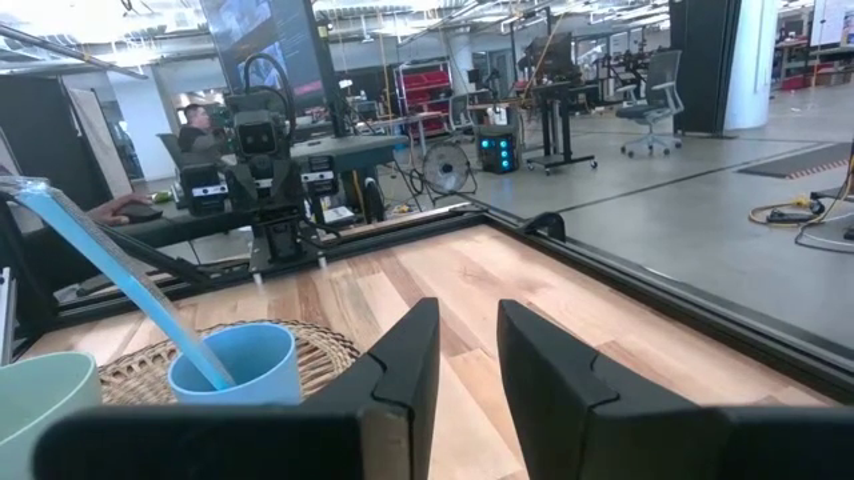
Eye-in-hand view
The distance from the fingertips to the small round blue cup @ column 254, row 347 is 10.0in.
